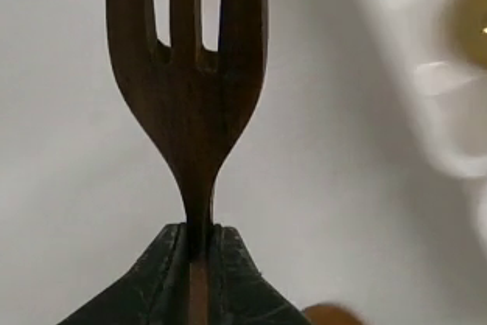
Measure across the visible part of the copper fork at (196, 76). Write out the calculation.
True size ≈ 3.1 cm
Opposite edges: (115, 76), (263, 76)
Apparent size = 263 - 115 = 148 px
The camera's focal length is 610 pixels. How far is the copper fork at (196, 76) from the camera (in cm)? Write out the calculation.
Depth = focal length * true size / apparent size = 610 * 3.1 / 148 = 12.8 cm
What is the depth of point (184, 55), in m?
0.125
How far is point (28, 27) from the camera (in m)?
0.281
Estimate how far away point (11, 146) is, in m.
0.296
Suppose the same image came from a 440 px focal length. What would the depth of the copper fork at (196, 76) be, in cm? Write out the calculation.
Depth = focal length * true size / apparent size = 440 * 3.1 / 148 = 9.2 cm
